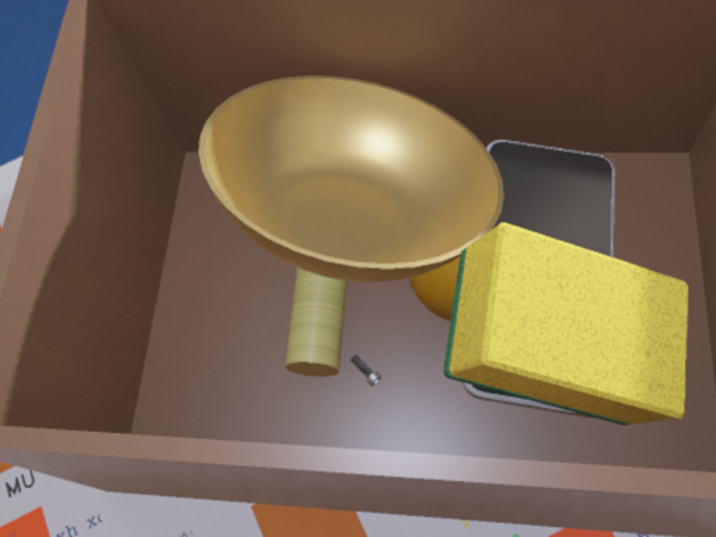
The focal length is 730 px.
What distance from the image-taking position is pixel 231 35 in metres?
0.431

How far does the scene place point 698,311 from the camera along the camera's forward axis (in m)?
0.463

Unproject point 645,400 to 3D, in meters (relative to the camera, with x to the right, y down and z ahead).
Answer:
(0.122, 0.056, 0.315)

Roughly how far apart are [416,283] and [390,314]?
0.182 feet

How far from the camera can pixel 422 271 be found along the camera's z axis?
0.351 m

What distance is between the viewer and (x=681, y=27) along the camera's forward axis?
0.399 metres

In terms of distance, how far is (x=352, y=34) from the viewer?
422mm

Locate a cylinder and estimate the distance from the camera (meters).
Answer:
(315, 325), 0.452 meters

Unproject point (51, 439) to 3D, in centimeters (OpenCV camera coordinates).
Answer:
(-12.8, 7.1, 30.2)

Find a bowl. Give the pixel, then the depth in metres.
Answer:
(349, 177), 0.445 metres

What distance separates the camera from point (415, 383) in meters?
0.465

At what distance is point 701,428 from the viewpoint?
1.428ft

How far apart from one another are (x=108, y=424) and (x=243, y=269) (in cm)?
13.7

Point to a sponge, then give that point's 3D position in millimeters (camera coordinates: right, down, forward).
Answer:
(568,328), at (89, 26, 313)

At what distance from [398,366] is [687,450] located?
17.6 cm

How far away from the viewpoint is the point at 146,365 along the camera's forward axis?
1.608 feet
